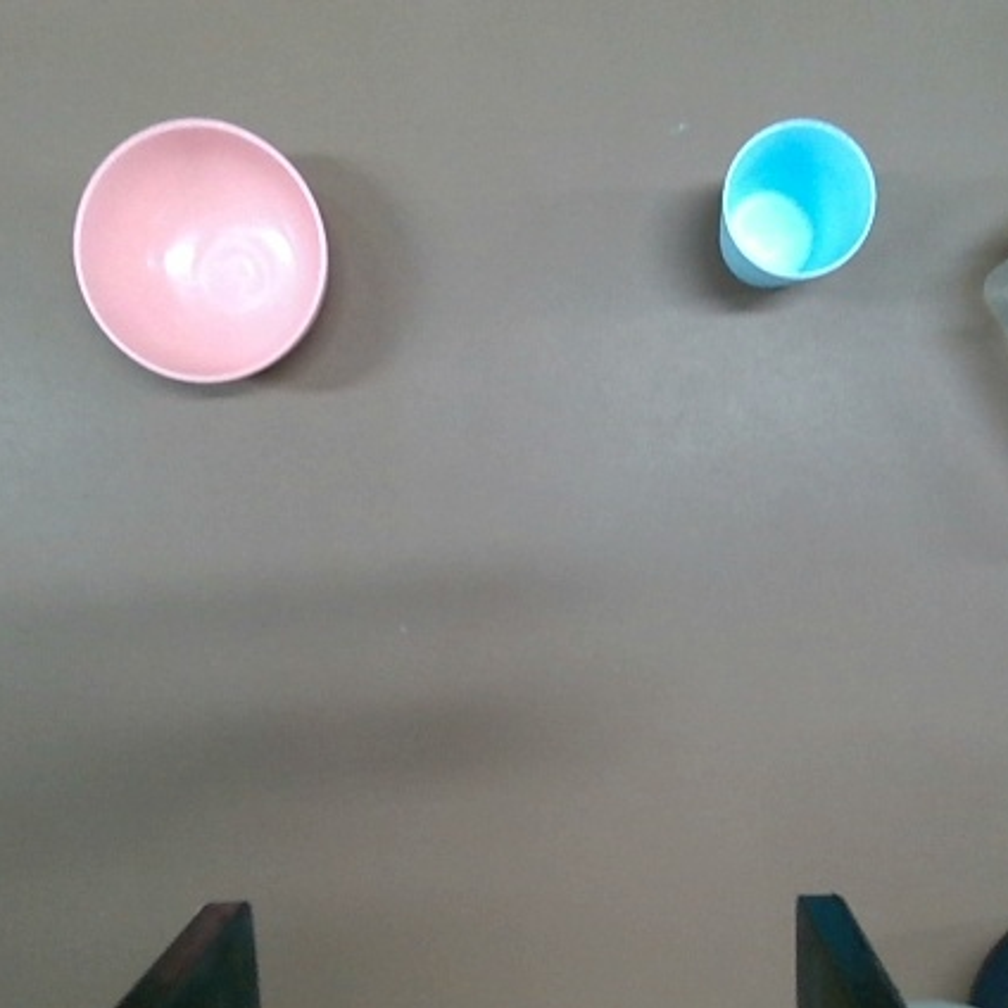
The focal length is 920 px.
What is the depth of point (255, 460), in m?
0.548
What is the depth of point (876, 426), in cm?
54.8
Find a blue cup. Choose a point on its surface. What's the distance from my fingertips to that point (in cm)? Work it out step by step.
Where the fingertips would meet: pixel (530, 909), depth ~ 16.4 cm
Blue cup: pixel (799, 189), depth ~ 51.5 cm
Ahead = object depth - fingertip depth = 51.5 - 16.4 = 35.1 cm
Right of the fingertips ~ 12.8 cm
Down from the fingertips ~ -27.7 cm
Straight-line distance = sqrt(ahead**2 + right**2 + down**2) = sqrt(35.1**2 + 12.8**2 + (-27.7)**2) = 46.5 cm
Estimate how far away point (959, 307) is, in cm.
53.9
